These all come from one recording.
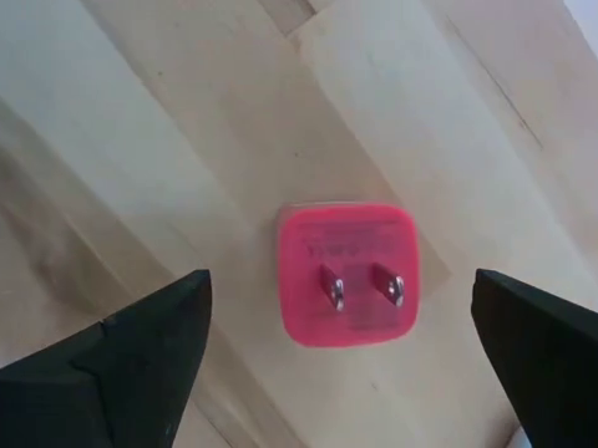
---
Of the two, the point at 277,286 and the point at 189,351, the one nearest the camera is the point at 189,351.
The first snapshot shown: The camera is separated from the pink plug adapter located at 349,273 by 0.10 metres.
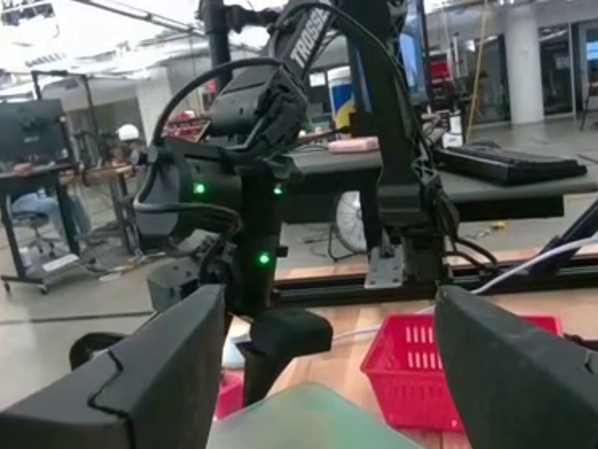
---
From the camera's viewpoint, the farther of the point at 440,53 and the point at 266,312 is the point at 440,53.
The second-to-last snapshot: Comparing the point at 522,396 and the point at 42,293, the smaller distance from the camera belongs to the point at 522,396.
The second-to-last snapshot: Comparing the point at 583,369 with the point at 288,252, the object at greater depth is the point at 288,252.
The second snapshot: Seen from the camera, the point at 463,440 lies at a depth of 0.41 metres.
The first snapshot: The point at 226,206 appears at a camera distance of 0.13 metres.
